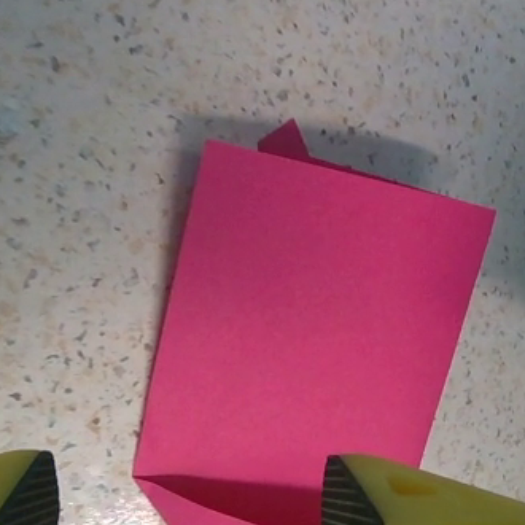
the paper at pixel x=320, y=290 left/right of gripper ... Right
end effector approach distance the paper at pixel x=320, y=290 ... 83mm
